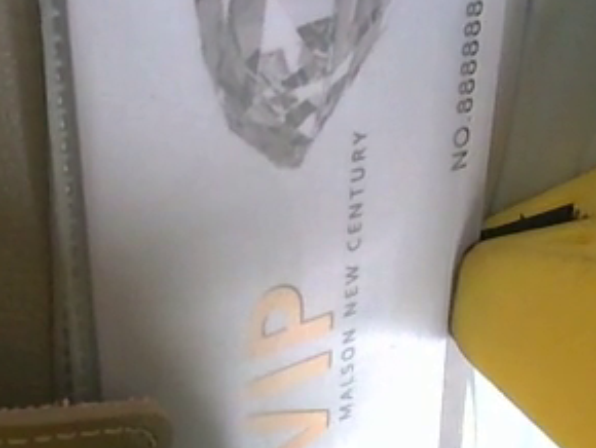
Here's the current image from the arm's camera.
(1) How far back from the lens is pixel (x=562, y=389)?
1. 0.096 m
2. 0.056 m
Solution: 1
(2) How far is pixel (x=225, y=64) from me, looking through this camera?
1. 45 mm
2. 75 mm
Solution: 2
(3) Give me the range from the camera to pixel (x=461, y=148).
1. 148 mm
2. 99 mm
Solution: 2
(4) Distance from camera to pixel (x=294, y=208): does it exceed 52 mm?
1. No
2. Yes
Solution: 2
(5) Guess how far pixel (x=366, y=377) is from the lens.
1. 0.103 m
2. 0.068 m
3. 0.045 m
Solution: 1
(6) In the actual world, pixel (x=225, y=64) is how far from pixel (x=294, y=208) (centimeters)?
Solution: 1.9 cm.
